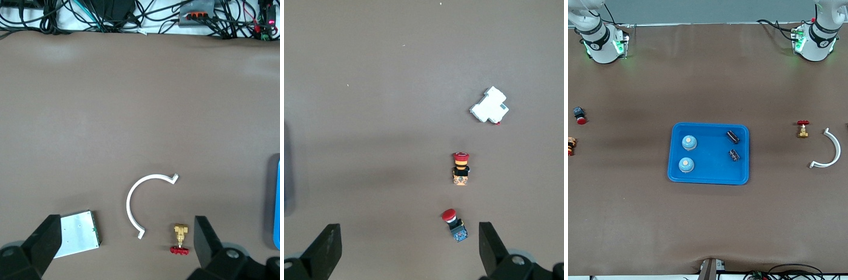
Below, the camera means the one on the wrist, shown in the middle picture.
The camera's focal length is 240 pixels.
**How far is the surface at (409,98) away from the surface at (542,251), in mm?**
540 millimeters

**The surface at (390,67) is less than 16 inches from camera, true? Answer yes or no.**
No

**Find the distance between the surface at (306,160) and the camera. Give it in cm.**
60.5 centimeters

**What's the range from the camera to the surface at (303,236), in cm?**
63.4 centimeters

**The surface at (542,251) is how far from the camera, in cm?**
62.5 centimeters

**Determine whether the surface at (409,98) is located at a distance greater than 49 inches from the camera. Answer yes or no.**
No

